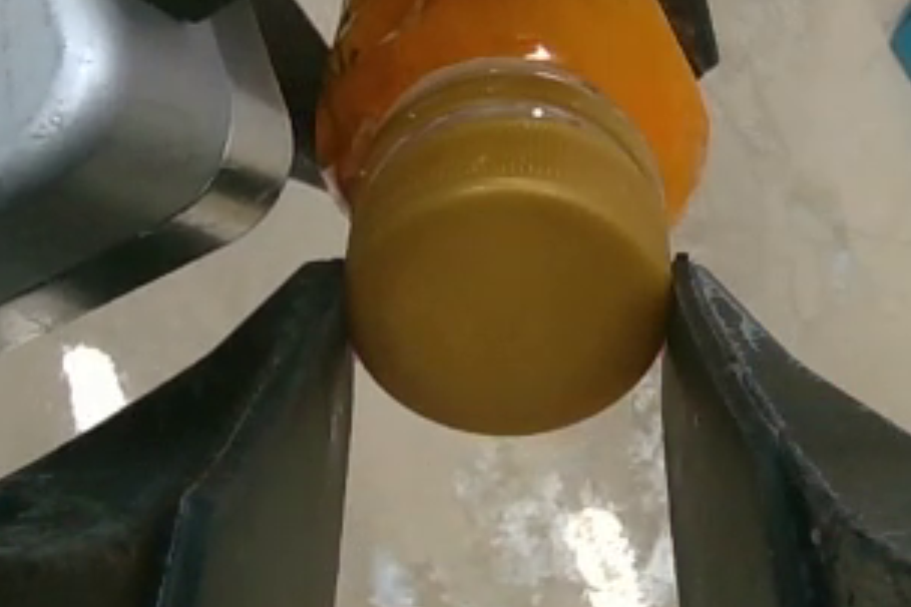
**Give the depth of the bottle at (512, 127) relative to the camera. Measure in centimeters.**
The camera is 13.9 centimeters from the bottle at (512, 127).

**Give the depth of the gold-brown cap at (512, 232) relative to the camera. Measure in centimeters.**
The camera is 13.3 centimeters from the gold-brown cap at (512, 232).

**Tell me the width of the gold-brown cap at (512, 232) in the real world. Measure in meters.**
Maybe 0.037 meters.

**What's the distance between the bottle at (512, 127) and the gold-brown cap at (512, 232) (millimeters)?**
13 millimeters or so.

